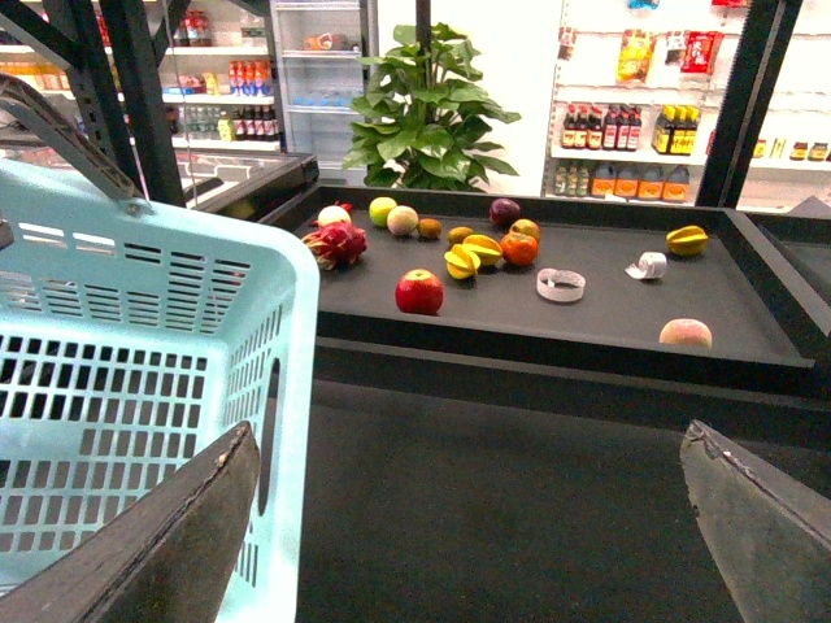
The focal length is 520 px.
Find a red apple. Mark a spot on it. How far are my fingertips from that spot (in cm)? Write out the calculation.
Where the fingertips would meet: at (456, 433), depth ≈ 10.0 cm
Red apple: at (418, 291), depth ≈ 98.7 cm
Forward = object depth − fingertip depth = 98.7 − 10.0 = 88.7 cm
Right of the fingertips ≈ -0.3 cm
Down from the fingertips ≈ -7.3 cm
Straight-line distance = √(forward² + right² + down²) = √(88.7² + (-0.3)² + (-7.3)²) = 89.0 cm
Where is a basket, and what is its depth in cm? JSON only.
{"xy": [142, 390], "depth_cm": 45.8}
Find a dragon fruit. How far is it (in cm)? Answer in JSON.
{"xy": [335, 243], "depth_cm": 117.7}
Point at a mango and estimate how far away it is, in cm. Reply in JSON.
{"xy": [688, 238], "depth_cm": 121.9}
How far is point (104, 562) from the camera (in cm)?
6.4
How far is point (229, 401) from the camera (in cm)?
47.2
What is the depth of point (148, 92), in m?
0.754
